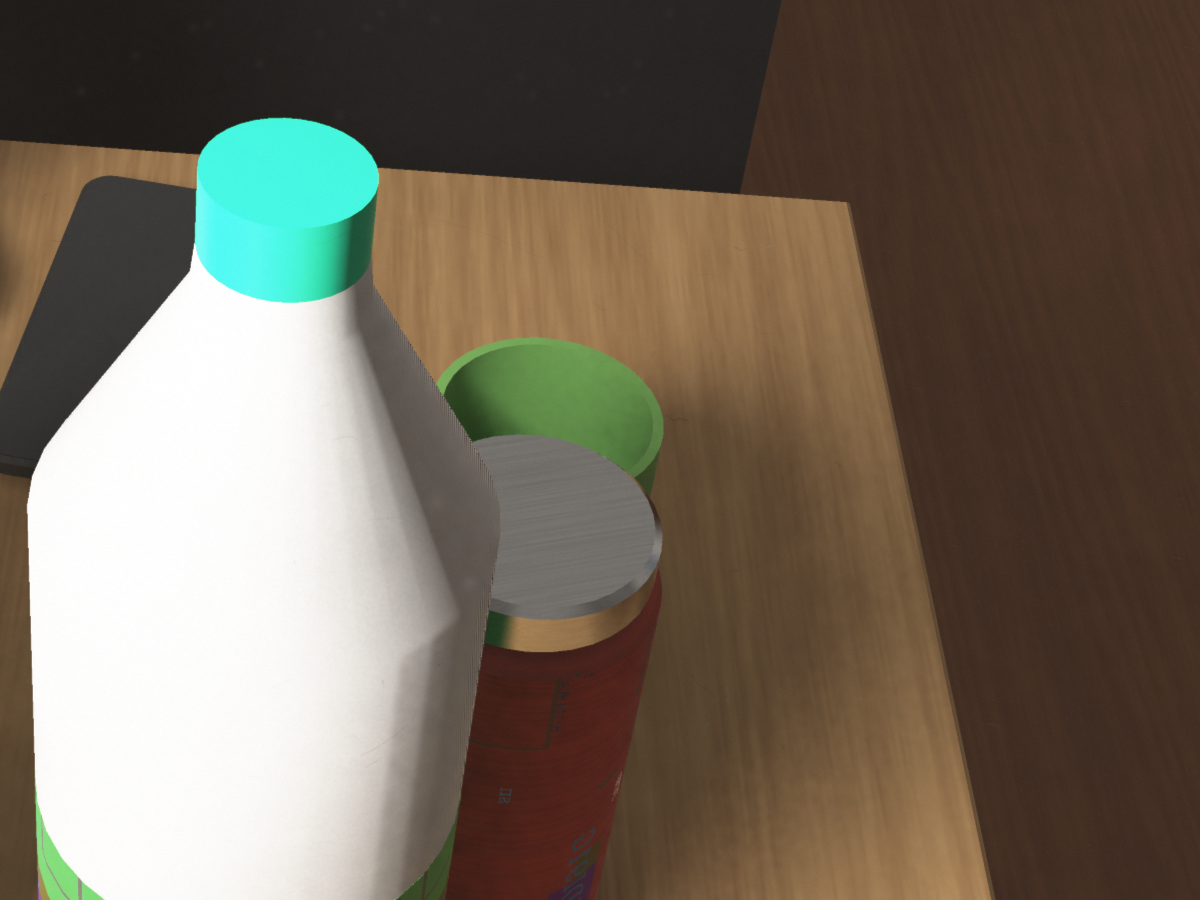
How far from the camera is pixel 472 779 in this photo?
1.985 feet

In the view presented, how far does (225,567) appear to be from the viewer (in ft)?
1.42

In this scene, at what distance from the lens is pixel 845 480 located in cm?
84.2

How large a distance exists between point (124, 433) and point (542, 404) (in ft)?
1.00

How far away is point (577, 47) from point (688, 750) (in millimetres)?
516

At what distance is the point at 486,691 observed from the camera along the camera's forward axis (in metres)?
0.58

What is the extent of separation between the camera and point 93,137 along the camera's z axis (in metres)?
1.20

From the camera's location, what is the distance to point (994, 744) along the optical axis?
1672mm

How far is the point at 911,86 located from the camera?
2.23 metres

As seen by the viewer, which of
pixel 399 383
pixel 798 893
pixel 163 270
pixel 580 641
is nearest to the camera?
pixel 399 383

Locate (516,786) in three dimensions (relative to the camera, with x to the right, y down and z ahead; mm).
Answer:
(-20, 81, 606)

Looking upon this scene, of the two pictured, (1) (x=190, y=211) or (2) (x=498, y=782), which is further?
(1) (x=190, y=211)

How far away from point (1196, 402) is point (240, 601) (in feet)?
5.31

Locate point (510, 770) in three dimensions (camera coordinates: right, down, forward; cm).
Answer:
(-2.1, 7.7, 60.1)

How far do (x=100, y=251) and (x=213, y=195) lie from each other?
1.534 ft

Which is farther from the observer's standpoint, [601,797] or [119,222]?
[119,222]

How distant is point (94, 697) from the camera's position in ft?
1.49
